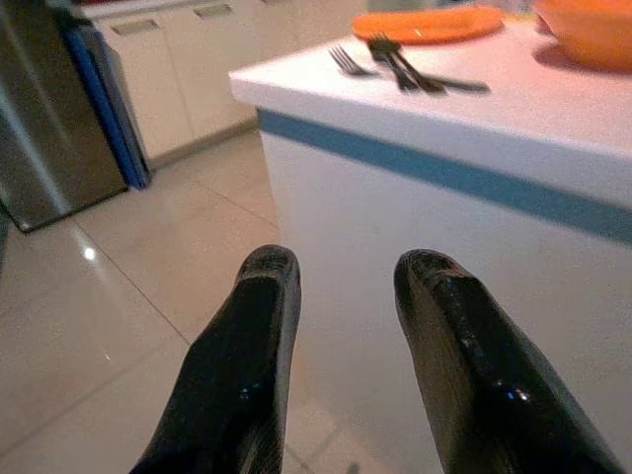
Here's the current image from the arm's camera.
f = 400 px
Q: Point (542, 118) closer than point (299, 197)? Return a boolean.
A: True
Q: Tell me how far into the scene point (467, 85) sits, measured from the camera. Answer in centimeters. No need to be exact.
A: 36 centimeters
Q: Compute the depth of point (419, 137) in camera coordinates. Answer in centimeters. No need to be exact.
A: 32 centimeters
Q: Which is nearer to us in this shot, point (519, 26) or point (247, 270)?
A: Point (247, 270)
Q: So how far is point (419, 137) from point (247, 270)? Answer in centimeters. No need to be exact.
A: 27 centimeters
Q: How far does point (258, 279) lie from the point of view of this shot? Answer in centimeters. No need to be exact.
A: 8 centimeters
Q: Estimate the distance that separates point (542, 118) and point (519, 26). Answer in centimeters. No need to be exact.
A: 39 centimeters
